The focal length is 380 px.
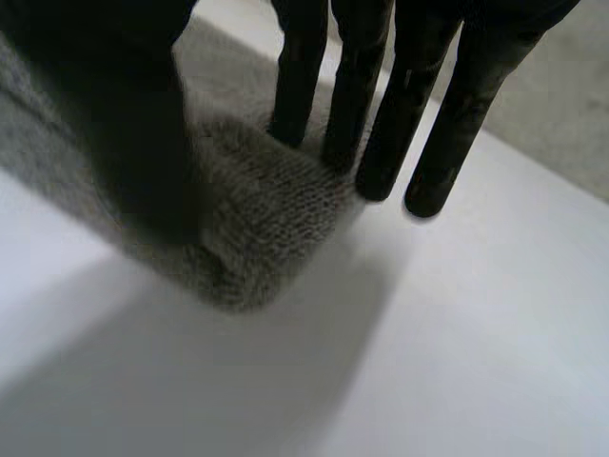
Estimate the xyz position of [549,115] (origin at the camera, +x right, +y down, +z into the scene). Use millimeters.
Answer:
(387, -171, 578)

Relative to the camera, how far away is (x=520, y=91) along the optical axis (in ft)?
1.915

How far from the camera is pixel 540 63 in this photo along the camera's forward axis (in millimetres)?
560

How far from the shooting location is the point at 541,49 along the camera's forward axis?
21.75 inches

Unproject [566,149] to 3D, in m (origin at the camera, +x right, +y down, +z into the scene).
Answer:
(0.417, -0.120, 0.583)

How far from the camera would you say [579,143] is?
0.572 metres

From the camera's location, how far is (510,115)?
0.602 metres

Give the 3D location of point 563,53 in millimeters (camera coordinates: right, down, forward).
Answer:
(384, -251, 543)

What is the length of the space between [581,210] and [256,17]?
566 mm

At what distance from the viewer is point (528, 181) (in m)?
0.519

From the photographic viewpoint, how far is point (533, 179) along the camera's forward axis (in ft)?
1.753

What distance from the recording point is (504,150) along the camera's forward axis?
1.904 feet

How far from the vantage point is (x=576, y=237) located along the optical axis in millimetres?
442
